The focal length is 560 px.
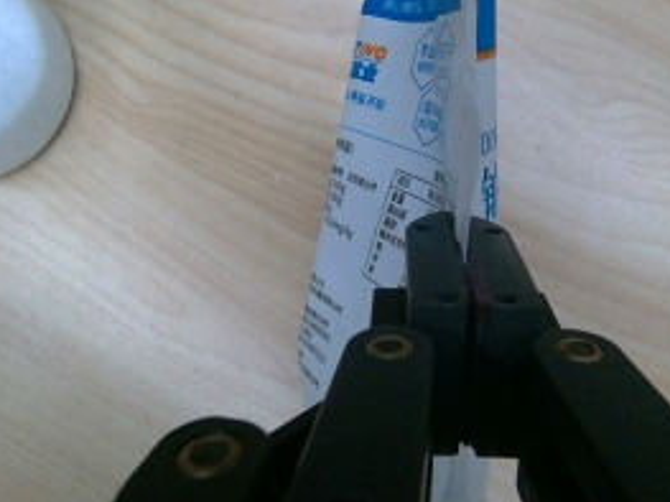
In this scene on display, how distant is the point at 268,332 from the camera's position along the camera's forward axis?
21.2 cm

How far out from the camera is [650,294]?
20.1 cm

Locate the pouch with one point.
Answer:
(416, 126)

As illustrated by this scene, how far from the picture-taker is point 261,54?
215 millimetres

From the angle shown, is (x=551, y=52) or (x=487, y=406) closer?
(x=487, y=406)

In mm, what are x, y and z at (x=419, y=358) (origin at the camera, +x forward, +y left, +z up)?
(71, -11, -14)

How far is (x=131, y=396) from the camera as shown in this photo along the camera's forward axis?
215 millimetres

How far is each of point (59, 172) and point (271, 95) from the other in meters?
0.083

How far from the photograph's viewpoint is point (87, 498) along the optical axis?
0.707 ft

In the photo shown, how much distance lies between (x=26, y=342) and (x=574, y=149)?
218 millimetres

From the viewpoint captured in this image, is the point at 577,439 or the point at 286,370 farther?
the point at 286,370

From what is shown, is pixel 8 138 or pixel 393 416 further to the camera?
pixel 8 138

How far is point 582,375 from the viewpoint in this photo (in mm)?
65

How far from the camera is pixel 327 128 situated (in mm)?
212

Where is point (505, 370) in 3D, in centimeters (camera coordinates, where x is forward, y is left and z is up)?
(7.8, -2.5, -1.7)

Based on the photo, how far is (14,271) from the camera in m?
0.220

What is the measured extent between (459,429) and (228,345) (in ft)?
0.468
